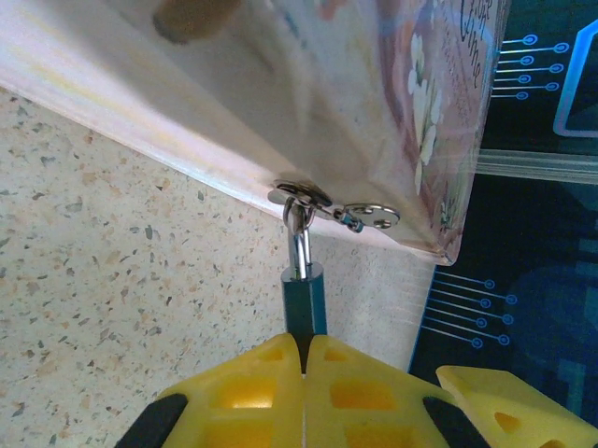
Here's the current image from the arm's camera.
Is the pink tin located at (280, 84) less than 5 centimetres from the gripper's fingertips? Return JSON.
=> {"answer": false}
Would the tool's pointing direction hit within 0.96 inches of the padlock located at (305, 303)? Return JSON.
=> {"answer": true}
